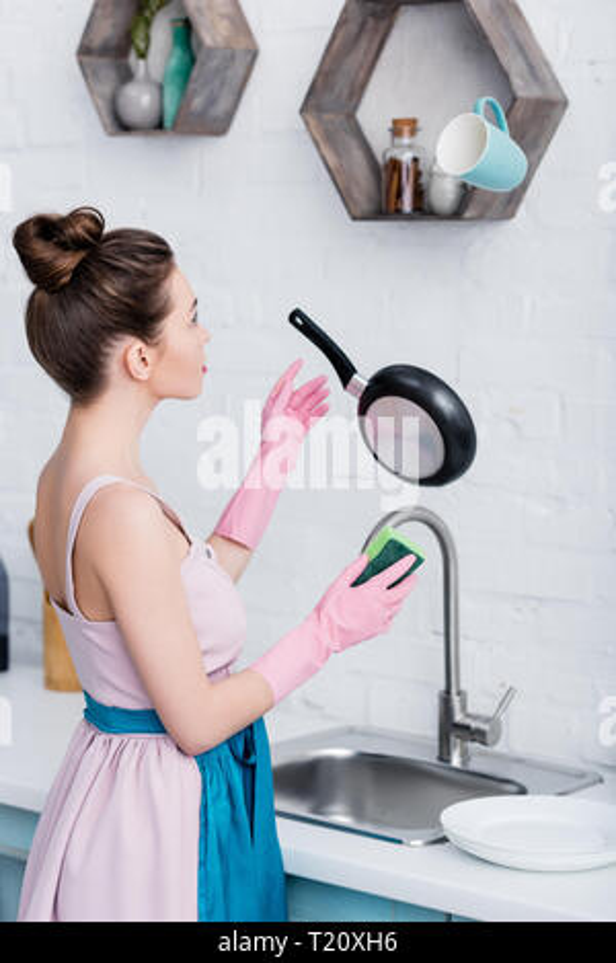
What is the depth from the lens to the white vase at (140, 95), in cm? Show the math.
Edges: (136, 58), (136, 131)
Real size parallel to the image plane ≈ 12.5 cm
Size in pixels = 131 - 58 = 73 px
Focal length ≈ 1420 px
Distance from the camera = focal length · real size / size in pixels = 1420 · 12.5 / 73 = 243.2 cm
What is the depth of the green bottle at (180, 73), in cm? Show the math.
Edges: (187, 19), (167, 130)
Real size parallel to the image plane ≈ 19.0 cm
Size in pixels = √((187 - 167)² + (130 - 19)²) = 113 px
Distance from the camera = focal length · real size / size in pixels = 1420 · 19.0 / 113 = 238.8 cm
